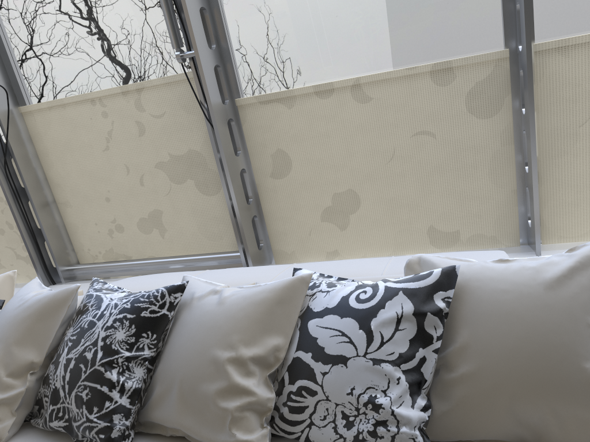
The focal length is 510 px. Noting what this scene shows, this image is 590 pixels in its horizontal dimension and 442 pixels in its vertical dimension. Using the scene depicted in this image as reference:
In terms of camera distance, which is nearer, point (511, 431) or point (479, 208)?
point (511, 431)

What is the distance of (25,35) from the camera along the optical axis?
3137mm

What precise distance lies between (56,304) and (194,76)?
1452mm

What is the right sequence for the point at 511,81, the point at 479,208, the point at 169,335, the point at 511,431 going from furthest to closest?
the point at 479,208 > the point at 511,81 > the point at 169,335 > the point at 511,431

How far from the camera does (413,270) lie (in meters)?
1.59

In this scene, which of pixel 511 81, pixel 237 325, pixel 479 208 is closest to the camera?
pixel 237 325

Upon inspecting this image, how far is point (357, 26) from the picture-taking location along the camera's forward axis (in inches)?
104

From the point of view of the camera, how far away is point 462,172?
271 centimetres

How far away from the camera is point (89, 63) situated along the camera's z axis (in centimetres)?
310

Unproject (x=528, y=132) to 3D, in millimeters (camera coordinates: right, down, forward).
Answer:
(1093, -415, 2396)

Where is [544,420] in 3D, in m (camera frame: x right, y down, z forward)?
(0.62, 0.50, 1.27)

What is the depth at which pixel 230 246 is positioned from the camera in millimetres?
3265

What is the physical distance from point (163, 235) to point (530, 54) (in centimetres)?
235

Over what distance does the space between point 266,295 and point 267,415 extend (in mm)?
344

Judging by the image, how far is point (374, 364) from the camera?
1325 millimetres

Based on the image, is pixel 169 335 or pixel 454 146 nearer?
pixel 169 335

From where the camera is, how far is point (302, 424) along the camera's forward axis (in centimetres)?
140

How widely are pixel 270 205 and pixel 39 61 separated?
5.58 ft

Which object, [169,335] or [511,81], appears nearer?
[169,335]

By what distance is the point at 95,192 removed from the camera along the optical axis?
3.37m

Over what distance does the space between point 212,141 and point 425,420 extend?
1.99 metres

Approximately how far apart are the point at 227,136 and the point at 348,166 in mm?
693

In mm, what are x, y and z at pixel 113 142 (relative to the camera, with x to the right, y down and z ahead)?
(-1133, -490, 3185)
